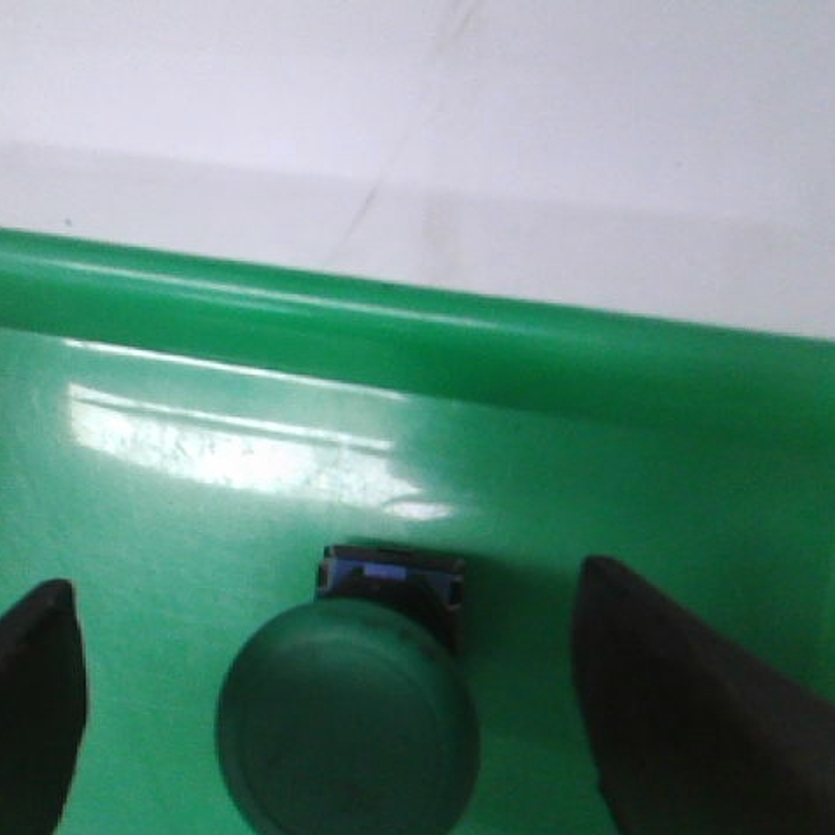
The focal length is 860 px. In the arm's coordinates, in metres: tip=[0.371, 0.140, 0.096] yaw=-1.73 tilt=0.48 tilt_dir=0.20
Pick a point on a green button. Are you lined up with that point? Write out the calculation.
Green button: pixel (349, 727)
Going straight down, the gripper lands at: (348, 627)
Offset right in the picture ≈ 0.000 m
Offset up in the picture ≈ -0.014 m
Picture right, in the arm's axes = (cos(yaw), sin(yaw)) = (cos(-1.73), sin(-1.73)) = (-0.159, -0.987)
Picture up, in the arm's axes = (-sin(yaw), cos(yaw)) = (0.987, -0.159)
Move = offset right · picture right + offset up · picture up = 0.000 · (-0.159, -0.987) + (-0.014) · (0.987, -0.159) = (-0.014, 0.002) m
New position = tip + move = (0.371, 0.140) + (-0.014, 0.002) = (0.357, 0.142) m
Length of the move = √((-0.014)² + 0.002²) = 0.014 m
Lined up (within 0.02 m)? 0.014 < 0.02, so yes
